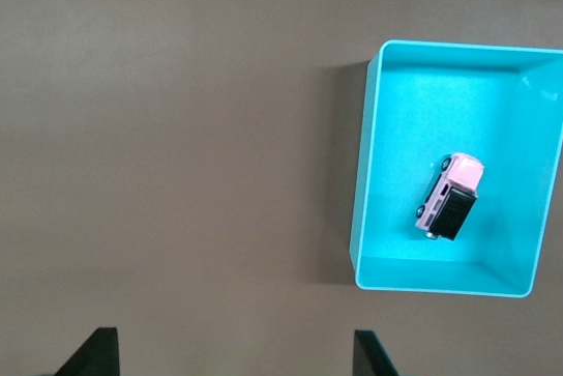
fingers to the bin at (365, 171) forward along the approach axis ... 36.1 cm
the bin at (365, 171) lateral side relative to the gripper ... right
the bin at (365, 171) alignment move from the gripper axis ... 14.3 cm to the right and 4.6 cm up
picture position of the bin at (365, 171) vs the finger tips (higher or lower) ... higher
